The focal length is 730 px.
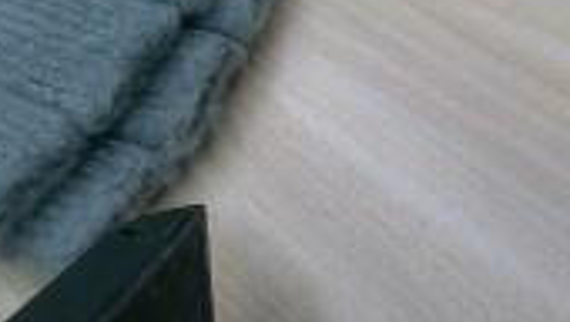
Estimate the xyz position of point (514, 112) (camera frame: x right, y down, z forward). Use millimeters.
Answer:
(38, -8, 118)

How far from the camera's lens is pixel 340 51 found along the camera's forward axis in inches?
5.12

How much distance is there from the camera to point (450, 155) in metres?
0.116

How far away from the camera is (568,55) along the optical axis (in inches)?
4.82

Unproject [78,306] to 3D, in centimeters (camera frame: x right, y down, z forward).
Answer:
(-1.7, 1.3, 6.6)

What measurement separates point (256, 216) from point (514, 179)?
1.61 inches

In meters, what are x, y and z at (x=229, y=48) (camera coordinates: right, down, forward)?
(-0.008, -0.018, 0.124)

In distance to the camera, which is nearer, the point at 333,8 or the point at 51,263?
the point at 51,263

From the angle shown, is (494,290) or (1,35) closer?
(494,290)

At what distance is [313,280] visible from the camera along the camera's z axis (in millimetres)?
109

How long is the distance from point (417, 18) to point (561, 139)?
3.5 centimetres

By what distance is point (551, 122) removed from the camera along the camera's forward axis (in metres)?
0.116

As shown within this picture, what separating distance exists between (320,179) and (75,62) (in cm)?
4.1

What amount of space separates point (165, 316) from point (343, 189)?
47 millimetres

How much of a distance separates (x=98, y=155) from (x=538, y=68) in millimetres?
73

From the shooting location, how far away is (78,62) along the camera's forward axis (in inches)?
4.74

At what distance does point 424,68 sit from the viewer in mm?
125

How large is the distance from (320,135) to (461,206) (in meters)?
0.026

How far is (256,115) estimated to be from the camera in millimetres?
126

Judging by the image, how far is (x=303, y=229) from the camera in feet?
0.371
